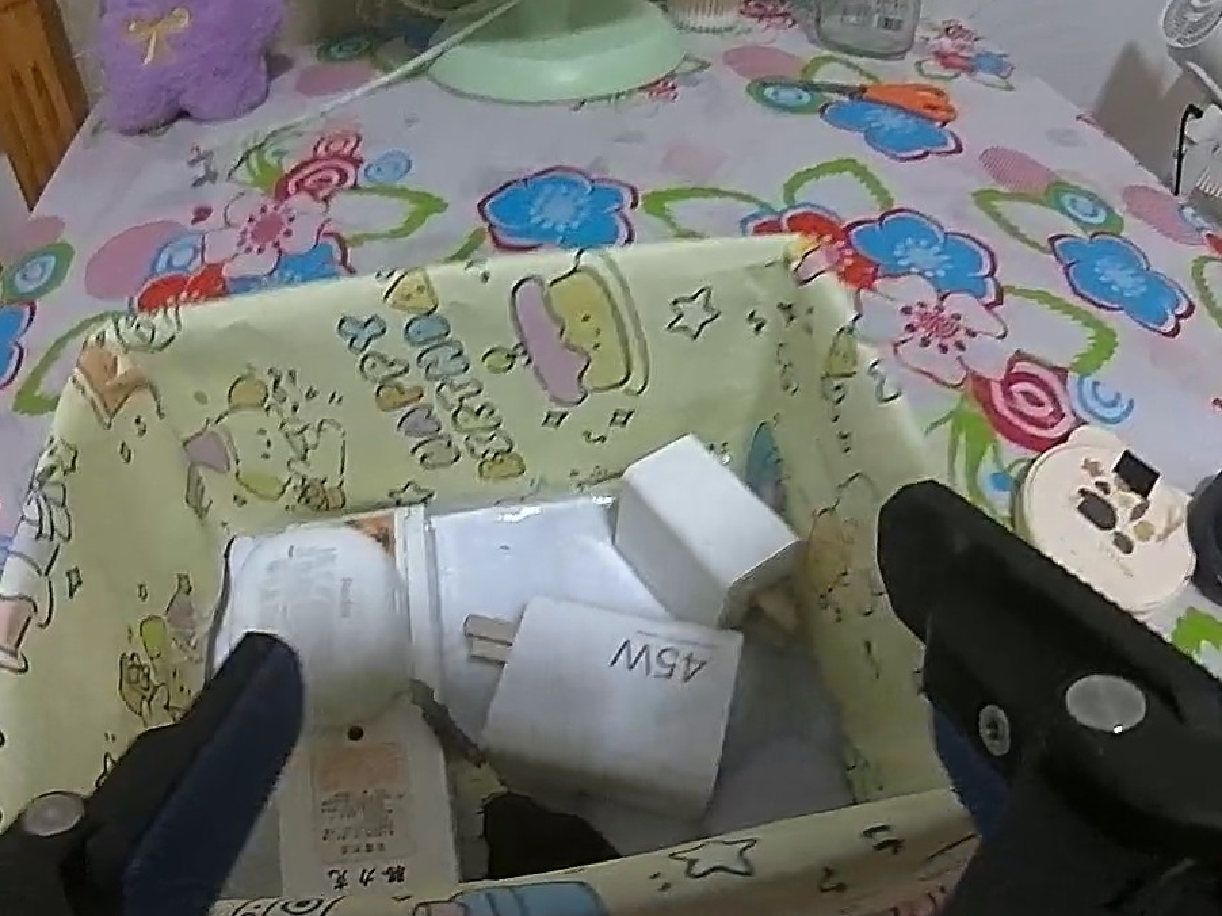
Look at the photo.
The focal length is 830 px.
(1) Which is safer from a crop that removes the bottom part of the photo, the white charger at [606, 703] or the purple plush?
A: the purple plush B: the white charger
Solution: A: the purple plush
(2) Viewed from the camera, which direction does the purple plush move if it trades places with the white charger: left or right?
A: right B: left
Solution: A: right
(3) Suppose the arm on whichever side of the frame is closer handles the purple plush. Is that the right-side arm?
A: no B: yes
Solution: A: no
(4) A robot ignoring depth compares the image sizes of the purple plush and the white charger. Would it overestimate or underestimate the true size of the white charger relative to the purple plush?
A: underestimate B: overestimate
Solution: B: overestimate
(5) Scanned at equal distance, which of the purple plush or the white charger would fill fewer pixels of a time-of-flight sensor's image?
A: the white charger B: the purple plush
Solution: A: the white charger
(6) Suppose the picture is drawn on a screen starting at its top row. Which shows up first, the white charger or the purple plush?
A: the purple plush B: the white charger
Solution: A: the purple plush
